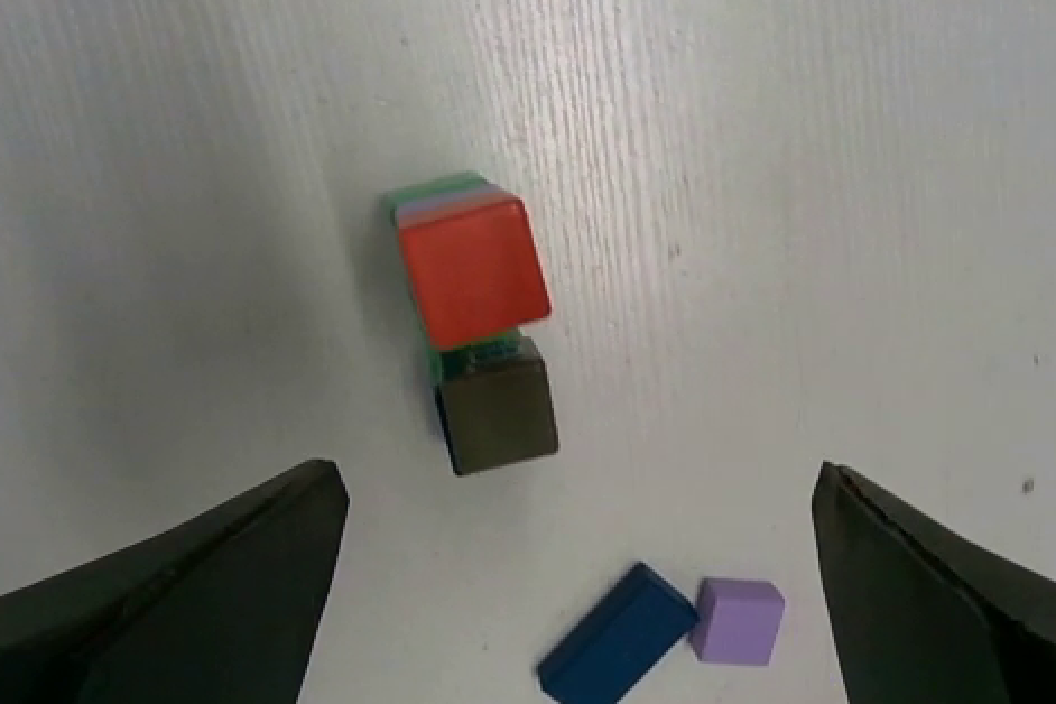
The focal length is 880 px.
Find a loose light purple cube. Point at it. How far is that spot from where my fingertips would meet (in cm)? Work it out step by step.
Where the fingertips would meet: pixel (577, 483), depth ≈ 14.9 cm
Loose light purple cube: pixel (738, 622), depth ≈ 33.9 cm
Ahead = object depth - fingertip depth = 33.9 - 14.9 = 19.0 cm
Right of the fingertips ≈ 5.4 cm
Down from the fingertips ≈ 7.5 cm
Total distance = sqrt(ahead^2 + right^2 + down^2) = sqrt(19.0^2 + 5.4^2 + 7.5^2) = 21.1 cm
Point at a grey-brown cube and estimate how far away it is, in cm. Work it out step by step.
Pixel: (501, 409)
Edge pixels: (442, 420), (549, 393)
Size in the image = sqrt((549 - 442)^2 + (420 - 393)^2) = 110 px
Physical size ≈ 3.0 cm
Depth = focal length * physical size / size in the image = 880 * 3.0 / 110 = 24.0 cm
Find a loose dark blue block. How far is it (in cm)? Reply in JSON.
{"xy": [615, 644], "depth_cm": 33.0}
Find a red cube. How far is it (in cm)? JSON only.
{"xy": [471, 265], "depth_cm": 20.2}
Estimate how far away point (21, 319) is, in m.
0.266
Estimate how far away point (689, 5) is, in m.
0.282
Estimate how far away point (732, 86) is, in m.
0.293
